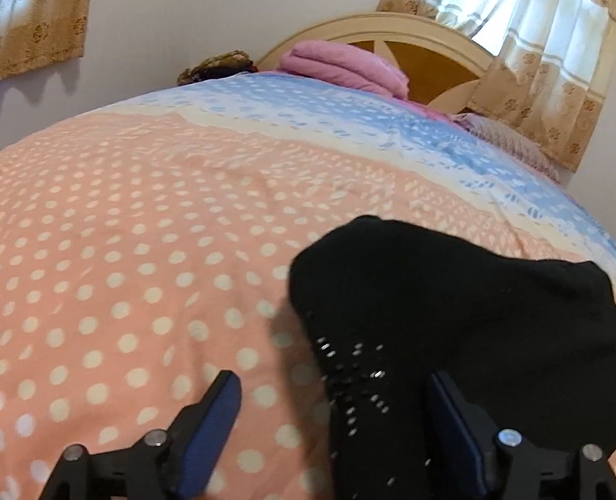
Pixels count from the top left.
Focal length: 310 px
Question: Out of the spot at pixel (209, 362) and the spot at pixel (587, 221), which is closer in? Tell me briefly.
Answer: It looks like the spot at pixel (209, 362) is nearer.

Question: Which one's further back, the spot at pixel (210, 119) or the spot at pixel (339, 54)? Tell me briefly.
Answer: The spot at pixel (339, 54), I'd say.

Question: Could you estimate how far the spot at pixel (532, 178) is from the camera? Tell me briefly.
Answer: It's roughly 33.2 inches from the lens.

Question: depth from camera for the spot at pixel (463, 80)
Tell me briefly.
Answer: Around 54.5 inches.

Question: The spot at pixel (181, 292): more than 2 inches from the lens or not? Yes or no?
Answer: Yes

